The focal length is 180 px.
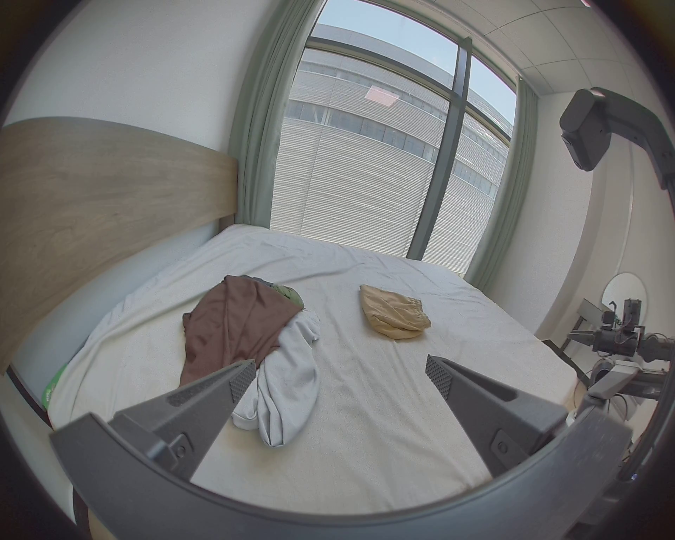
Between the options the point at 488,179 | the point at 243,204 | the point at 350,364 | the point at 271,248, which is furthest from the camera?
the point at 488,179

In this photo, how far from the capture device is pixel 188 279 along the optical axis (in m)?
0.52

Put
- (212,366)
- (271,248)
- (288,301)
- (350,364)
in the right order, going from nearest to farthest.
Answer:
(212,366) → (350,364) → (288,301) → (271,248)

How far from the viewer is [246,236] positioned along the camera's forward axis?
1.04m

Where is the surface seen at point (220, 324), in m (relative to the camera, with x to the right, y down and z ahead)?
(-0.264, 0.122, 0.362)

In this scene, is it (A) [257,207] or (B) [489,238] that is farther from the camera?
(B) [489,238]

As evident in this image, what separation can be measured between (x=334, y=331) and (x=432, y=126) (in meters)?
1.90

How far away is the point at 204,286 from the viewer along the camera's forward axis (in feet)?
1.69

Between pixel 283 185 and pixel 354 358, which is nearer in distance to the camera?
pixel 354 358

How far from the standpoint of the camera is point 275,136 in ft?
3.36

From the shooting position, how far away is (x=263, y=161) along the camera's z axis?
107.8 centimetres

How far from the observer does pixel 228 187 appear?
1.02 m

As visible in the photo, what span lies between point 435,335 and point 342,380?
413mm

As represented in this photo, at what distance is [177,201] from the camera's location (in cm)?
57.1

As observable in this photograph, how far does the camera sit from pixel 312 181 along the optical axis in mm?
1357

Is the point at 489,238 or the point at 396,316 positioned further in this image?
the point at 489,238

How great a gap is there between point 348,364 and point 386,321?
0.20 m

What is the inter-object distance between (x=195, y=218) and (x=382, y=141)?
1461mm

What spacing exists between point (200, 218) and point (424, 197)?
174.9 cm

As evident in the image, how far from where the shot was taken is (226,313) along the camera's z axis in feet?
1.26

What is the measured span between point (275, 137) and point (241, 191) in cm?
44.7

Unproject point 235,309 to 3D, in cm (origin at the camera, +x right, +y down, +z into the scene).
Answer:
(-24.9, 9.5, 40.6)

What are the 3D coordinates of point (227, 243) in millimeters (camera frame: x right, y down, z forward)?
(-575, -146, 871)
